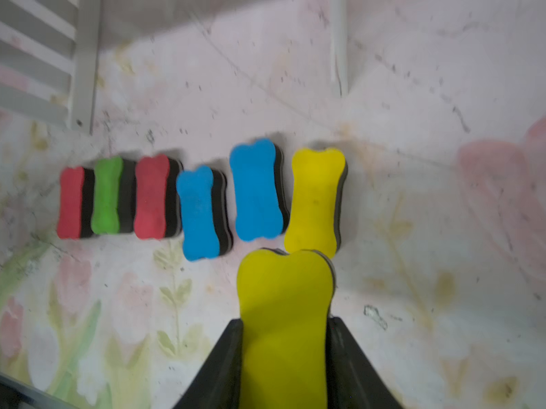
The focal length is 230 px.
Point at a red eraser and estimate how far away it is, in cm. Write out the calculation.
Location: (155, 223)
Edges: (155, 238), (158, 155)
Size in the image = √((158 - 155)² + (238 - 155)²) = 83 px
Physical size ≈ 7.0 cm
Depth = focal length · physical size / size in the image = 230 · 7.0 / 83 = 19.4 cm
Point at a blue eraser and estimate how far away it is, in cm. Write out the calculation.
Location: (255, 159)
Edges: (254, 142), (263, 237)
Size in the image = √((263 - 254)² + (237 - 142)²) = 95 px
Physical size ≈ 6.7 cm
Depth = focal length · physical size / size in the image = 230 · 6.7 / 95 = 16.2 cm
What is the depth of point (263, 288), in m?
0.09
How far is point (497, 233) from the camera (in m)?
0.14
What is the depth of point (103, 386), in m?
0.23
